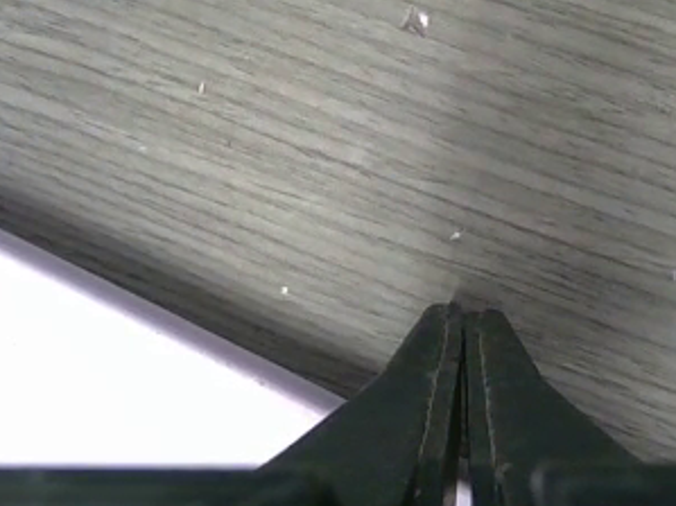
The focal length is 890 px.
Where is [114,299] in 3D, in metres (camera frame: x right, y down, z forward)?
(-0.040, 0.008, 0.169)

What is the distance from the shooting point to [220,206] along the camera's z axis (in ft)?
0.526

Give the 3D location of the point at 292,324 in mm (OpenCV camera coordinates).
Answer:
(-8, 13, 162)

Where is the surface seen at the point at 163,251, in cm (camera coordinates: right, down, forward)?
(-3.1, 0.0, 16.6)

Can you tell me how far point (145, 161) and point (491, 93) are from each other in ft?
0.207

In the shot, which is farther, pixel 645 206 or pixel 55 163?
pixel 55 163

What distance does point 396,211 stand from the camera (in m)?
0.150

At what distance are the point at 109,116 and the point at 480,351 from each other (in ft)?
0.274

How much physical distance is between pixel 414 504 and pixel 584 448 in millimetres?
22

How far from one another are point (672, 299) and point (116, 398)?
10.3 centimetres

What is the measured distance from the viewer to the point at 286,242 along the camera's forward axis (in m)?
0.158

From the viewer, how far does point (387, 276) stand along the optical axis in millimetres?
153

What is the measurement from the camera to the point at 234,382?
165mm

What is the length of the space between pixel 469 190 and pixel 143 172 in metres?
0.059

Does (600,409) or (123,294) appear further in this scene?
(123,294)

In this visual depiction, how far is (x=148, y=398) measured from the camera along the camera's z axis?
17.2 centimetres

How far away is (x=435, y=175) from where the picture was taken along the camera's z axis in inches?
5.75

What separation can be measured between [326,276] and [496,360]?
0.167 ft

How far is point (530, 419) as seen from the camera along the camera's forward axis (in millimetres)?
92

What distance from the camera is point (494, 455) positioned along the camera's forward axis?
0.083m
